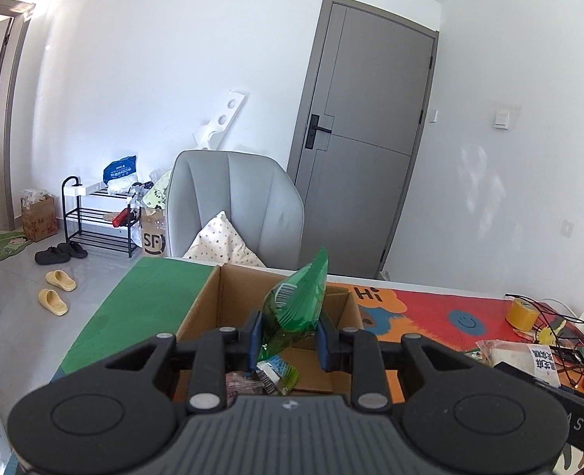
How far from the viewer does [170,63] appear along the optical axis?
150.6 cm

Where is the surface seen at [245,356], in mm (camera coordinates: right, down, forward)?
(-16, 42, 94)

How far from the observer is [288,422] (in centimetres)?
5.1

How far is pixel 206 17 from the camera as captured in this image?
140.6cm

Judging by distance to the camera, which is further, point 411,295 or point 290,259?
point 290,259

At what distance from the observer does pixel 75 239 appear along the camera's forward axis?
67.97 inches

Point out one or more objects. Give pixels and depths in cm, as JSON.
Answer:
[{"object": "open cardboard box", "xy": [201, 311], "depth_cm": 24.5}, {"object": "grey chair", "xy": [235, 207], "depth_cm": 89.8}, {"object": "shoe rack", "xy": [97, 222], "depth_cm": 179.6}, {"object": "green snack bag", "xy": [297, 311], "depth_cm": 12.0}]

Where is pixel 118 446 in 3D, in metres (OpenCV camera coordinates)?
(-0.034, 0.041, 0.037)

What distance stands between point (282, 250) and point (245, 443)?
0.903 m

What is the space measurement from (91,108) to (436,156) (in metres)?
2.365

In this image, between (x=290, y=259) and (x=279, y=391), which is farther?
(x=290, y=259)

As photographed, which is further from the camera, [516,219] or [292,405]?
[516,219]

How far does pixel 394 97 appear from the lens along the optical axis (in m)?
1.684

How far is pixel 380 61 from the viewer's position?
5.206 ft

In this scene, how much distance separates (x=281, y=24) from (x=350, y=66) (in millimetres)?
529

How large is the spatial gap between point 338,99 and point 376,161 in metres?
0.490

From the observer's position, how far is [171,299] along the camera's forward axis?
0.381 meters

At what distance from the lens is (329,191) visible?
1896mm
